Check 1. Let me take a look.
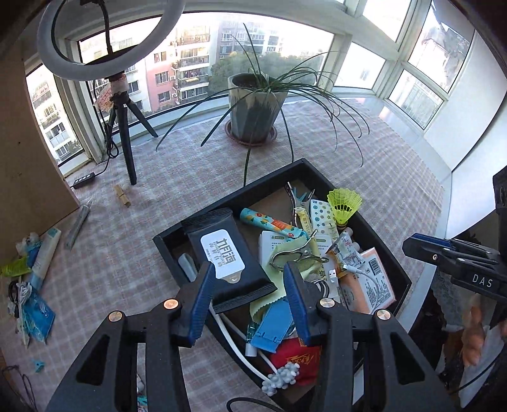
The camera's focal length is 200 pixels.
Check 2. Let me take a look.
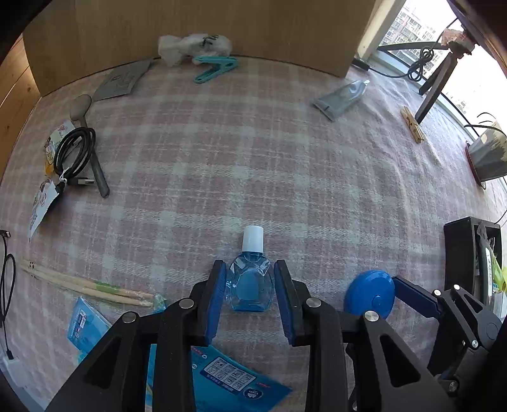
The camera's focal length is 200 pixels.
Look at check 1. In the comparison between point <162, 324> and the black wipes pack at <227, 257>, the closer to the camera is point <162, 324>.
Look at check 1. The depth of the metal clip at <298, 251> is 0.26m.
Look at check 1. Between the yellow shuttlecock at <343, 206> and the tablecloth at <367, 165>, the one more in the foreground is the yellow shuttlecock.
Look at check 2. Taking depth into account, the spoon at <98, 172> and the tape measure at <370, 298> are 0.24m apart.
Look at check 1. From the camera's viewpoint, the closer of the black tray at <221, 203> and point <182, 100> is the black tray at <221, 203>.
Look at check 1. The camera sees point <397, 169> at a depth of 0.52m.
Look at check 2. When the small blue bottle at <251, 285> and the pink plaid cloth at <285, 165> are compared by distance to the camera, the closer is the small blue bottle.
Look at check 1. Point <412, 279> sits 0.33m from the camera.
